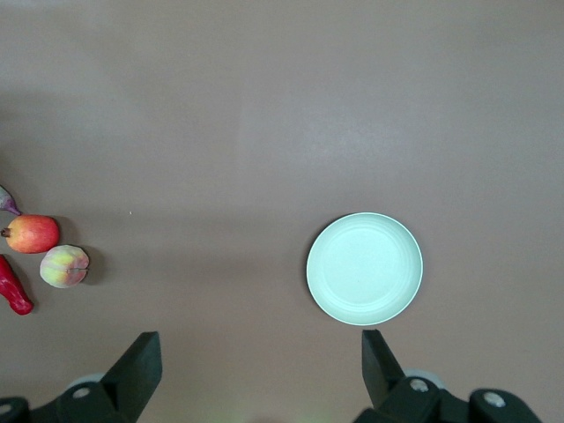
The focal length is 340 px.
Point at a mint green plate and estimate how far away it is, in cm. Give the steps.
Location: (365, 260)
Edges: (307, 268), (422, 268)
Size in pixels = 422 − 307 = 115 px
True size ≈ 22.2 cm
Distance = focal length × true size / size in pixels = 340 × 22.2 / 115 = 65.6 cm
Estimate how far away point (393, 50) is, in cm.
62.2
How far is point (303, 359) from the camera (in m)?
0.702
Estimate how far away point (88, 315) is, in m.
0.697
